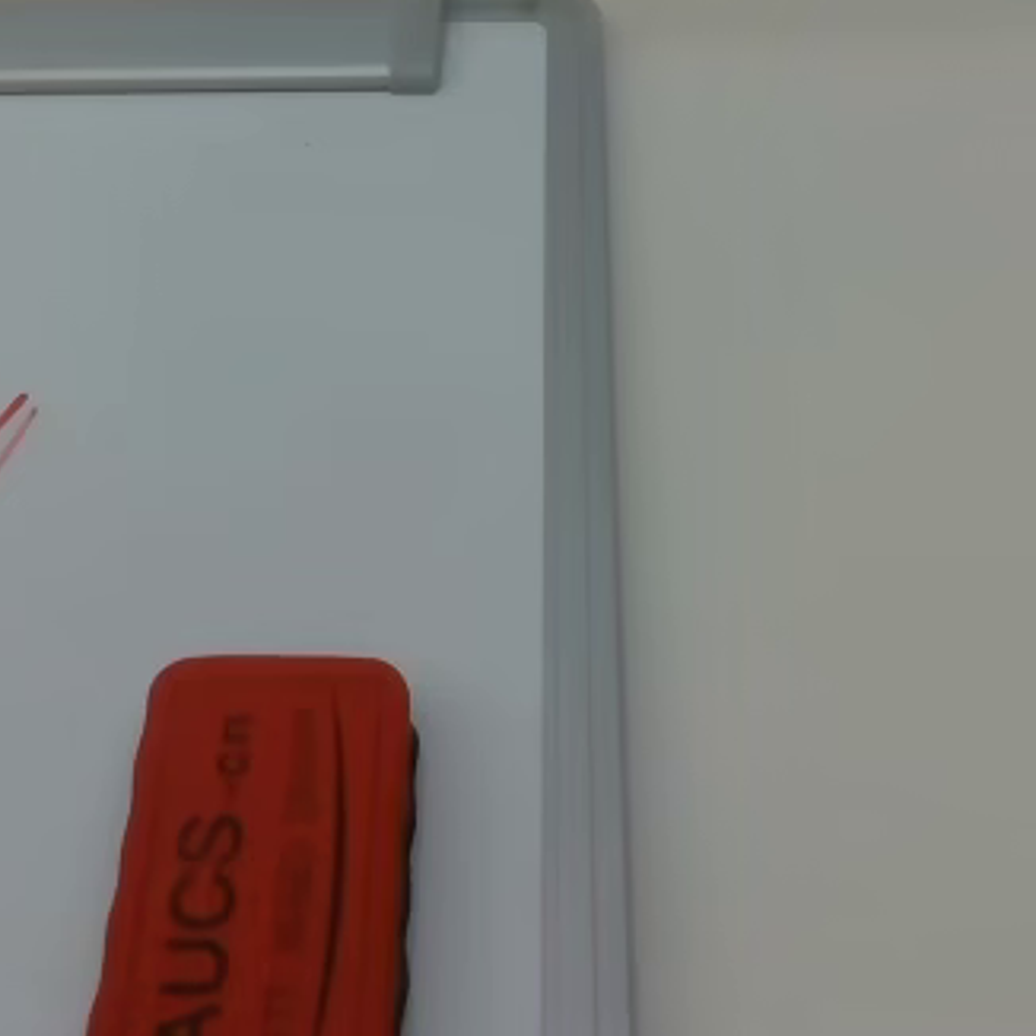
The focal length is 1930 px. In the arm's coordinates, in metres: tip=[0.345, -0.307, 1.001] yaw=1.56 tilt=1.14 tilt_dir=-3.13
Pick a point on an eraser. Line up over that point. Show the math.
Eraser: pixel (249, 856)
Spot straight below the gripper: below the image
Offset right in the image ≈ -0.047 m
Offset up in the image ≈ 0.121 m
Image right, in the arm's axes = (cos(yaw), sin(yaw)) = (cos(1.56), sin(1.56)) = (0.011, 1.000)
Image up, in the arm's axes = (-sin(yaw), cos(yaw)) = (-1.000, 0.011)
Move = offset right * image right + offset up * image up = -0.047 * (0.011, 1.000) + 0.121 * (-1.000, 0.011) = (-0.122, -0.046) m
New position = tip + move = (0.345, -0.307) + (-0.122, -0.046) = (0.223, -0.353) m
Length of the move = sqrt((-0.122)^2 + (-0.046)^2) = 0.130 m
Lined up to begin with (within 0.02 m)? 0.130 >= 0.02, so no
